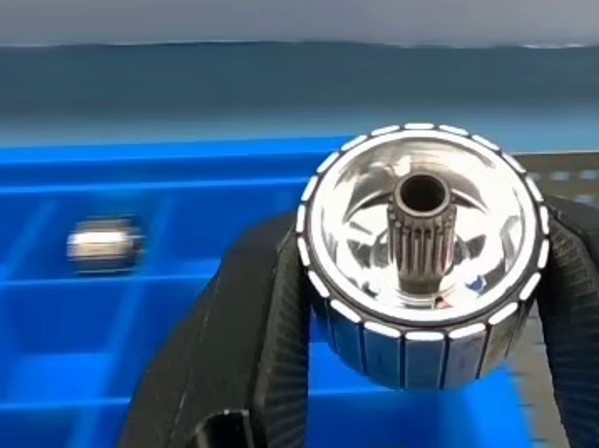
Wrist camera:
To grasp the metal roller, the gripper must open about 3.1 centimeters.
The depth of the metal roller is 8.1 centimeters.
